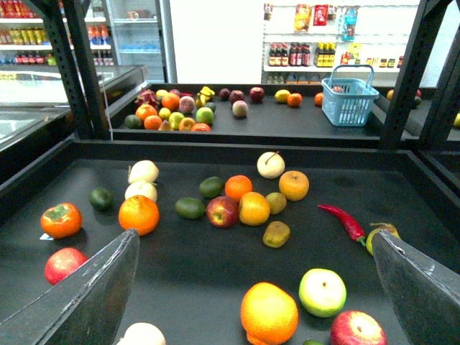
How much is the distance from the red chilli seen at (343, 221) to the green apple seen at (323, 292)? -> 28 cm
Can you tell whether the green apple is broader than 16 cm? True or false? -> False
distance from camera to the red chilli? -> 74 cm
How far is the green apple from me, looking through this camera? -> 50 cm
